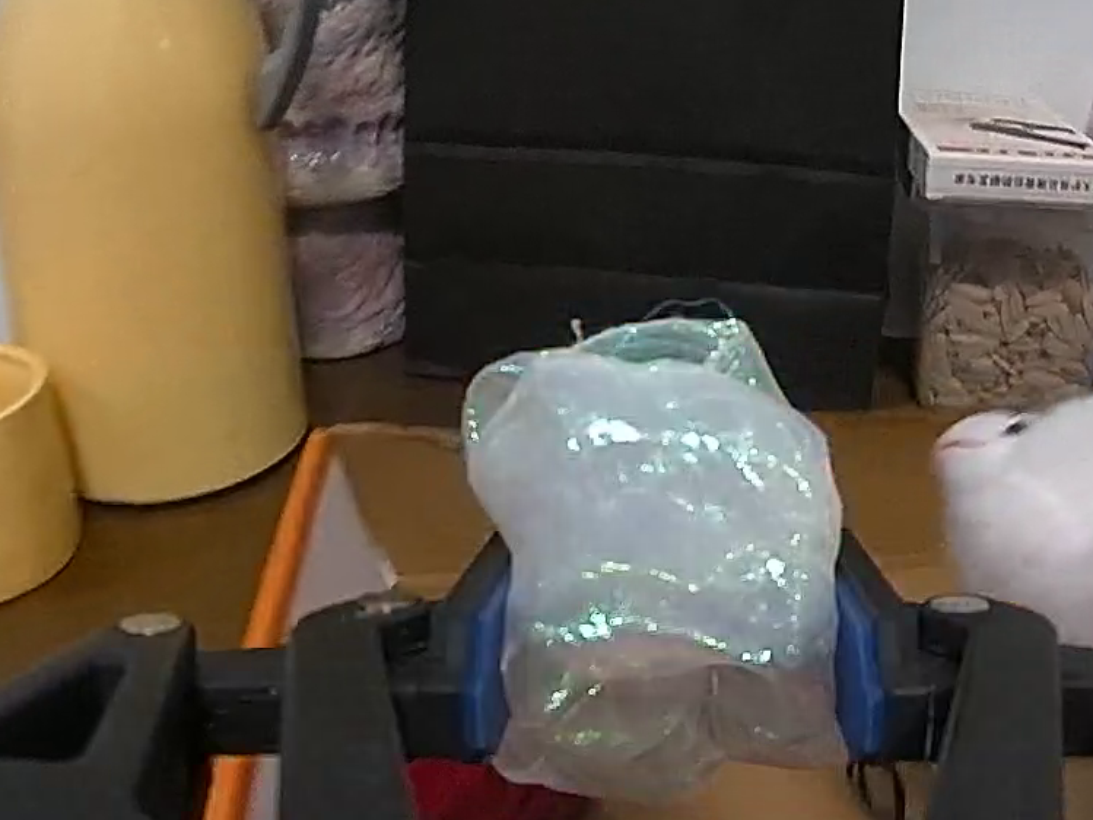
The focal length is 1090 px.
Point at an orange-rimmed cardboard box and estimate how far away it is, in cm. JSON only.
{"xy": [279, 562], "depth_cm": 28.4}
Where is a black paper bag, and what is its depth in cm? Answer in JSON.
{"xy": [658, 80], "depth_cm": 52.5}
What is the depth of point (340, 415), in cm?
53.1
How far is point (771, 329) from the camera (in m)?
0.55
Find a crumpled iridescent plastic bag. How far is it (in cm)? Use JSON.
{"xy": [658, 533], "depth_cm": 12.8}
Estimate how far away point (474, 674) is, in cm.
10.2
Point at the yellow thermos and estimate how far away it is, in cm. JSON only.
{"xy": [133, 197], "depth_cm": 39.9}
